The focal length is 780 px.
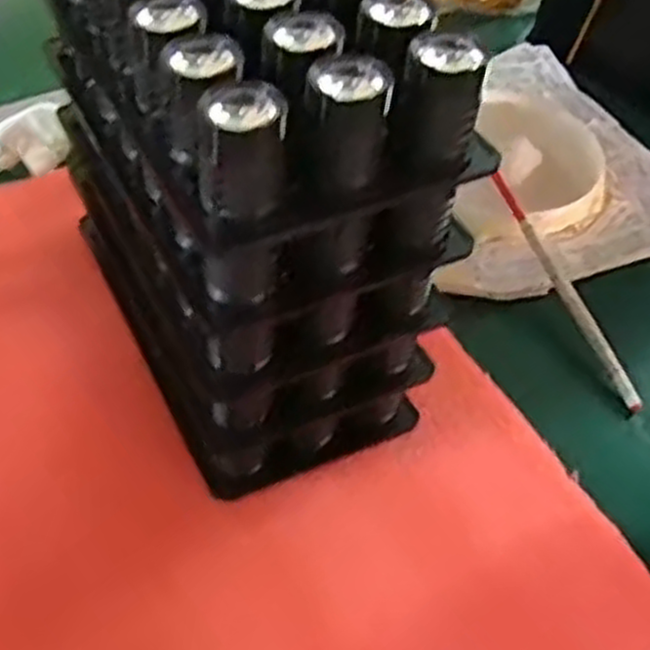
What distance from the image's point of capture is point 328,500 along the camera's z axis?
0.323 metres

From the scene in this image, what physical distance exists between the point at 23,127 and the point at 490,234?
267 mm

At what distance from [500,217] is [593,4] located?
19.2 cm

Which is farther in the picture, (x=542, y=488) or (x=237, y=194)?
(x=542, y=488)

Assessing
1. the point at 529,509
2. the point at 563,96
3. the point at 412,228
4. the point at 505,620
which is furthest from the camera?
the point at 563,96

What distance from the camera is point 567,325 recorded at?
40.3 centimetres

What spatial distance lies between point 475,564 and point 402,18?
200 mm

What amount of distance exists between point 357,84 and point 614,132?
0.357m

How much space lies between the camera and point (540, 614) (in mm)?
296

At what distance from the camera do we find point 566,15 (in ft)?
1.828

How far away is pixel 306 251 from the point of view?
24.4 centimetres

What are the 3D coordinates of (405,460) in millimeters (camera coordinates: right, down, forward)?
(34, 59, 340)

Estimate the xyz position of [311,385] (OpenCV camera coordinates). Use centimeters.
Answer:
(-0.5, 2.4, 30.3)

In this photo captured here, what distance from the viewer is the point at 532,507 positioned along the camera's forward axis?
32.7 centimetres

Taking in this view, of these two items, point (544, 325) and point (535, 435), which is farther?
point (544, 325)

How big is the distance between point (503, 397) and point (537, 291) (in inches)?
3.09

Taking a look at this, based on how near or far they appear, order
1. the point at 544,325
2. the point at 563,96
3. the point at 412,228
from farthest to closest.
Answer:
the point at 563,96 > the point at 544,325 > the point at 412,228

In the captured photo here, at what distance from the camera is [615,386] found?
0.383 meters

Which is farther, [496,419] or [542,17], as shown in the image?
[542,17]

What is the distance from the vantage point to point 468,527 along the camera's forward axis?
32.0cm

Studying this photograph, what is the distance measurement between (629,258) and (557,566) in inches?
8.02

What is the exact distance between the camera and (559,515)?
1.067 feet

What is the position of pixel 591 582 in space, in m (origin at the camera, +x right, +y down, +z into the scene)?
(0.101, 0.099, 0.306)
